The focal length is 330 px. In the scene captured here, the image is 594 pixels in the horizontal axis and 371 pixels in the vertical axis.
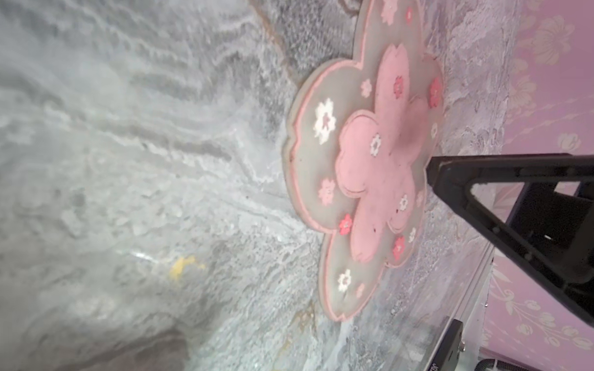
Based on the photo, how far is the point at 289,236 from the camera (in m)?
0.124

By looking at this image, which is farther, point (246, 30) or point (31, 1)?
point (246, 30)

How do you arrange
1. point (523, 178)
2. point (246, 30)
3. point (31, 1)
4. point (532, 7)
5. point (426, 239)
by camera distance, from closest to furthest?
1. point (31, 1)
2. point (246, 30)
3. point (523, 178)
4. point (426, 239)
5. point (532, 7)

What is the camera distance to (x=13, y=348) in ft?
0.195

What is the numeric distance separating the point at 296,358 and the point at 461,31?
0.745ft

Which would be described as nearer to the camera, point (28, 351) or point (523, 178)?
point (28, 351)

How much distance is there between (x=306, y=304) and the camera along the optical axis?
0.464ft

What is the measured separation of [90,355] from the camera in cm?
7.1

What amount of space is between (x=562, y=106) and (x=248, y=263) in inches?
19.98

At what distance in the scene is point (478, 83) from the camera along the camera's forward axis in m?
0.302

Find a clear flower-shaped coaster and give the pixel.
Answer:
(368,144)

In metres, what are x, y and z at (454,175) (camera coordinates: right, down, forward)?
(0.072, -0.004, 0.158)

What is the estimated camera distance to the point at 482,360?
0.639 m

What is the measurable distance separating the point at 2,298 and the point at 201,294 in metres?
0.047

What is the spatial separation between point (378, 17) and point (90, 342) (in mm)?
153

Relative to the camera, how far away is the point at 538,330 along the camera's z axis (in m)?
0.584

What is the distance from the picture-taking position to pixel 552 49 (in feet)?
1.449

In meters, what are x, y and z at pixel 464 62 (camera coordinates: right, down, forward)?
(0.123, -0.084, 0.260)
